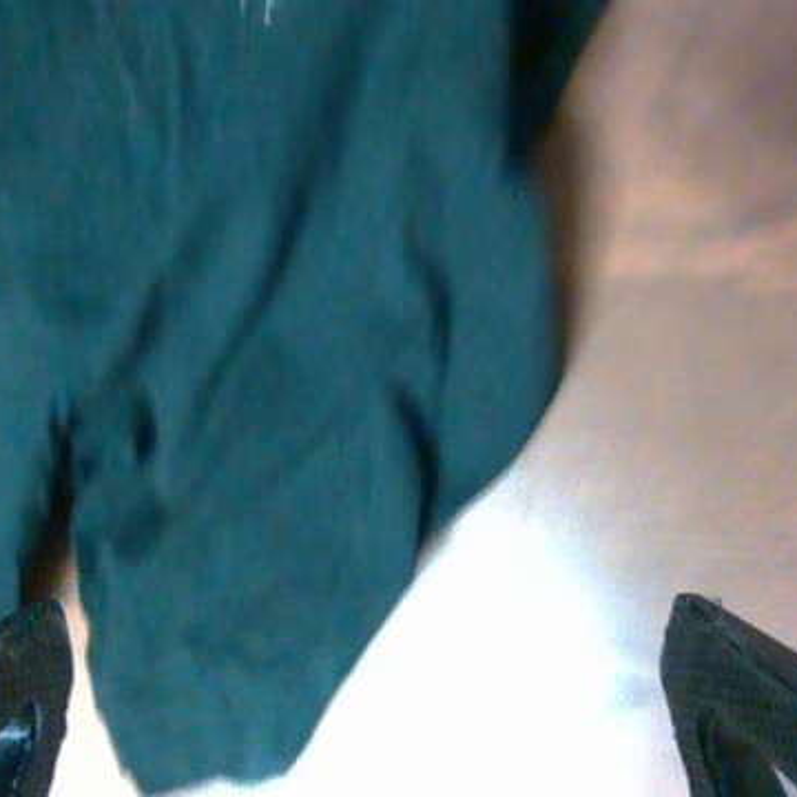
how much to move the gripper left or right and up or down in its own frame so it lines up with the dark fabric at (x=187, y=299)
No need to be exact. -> Move 0.09 meters left and 0.04 meters down.
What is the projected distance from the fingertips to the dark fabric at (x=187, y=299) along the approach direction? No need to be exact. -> 0.29 meters or so.
